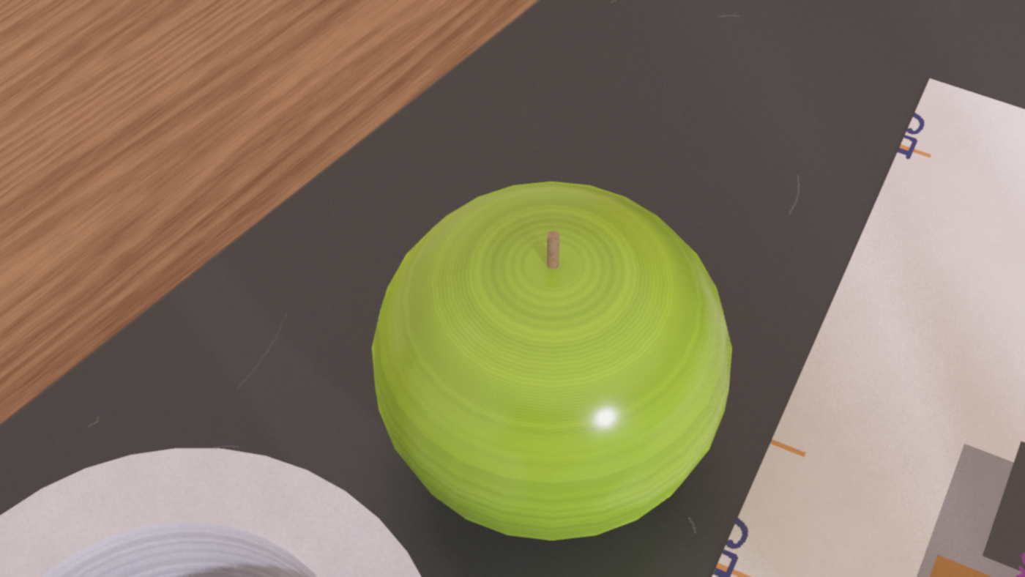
In the real scene, the point at (958, 157) and the point at (488, 185) are separated by 5.1 inches, point to point.
The actual distance between the point at (305, 540) and the point at (157, 476) is close to 1.4 inches.
Between the point at (109, 550) and the point at (421, 236), the one closer to the camera is the point at (109, 550).
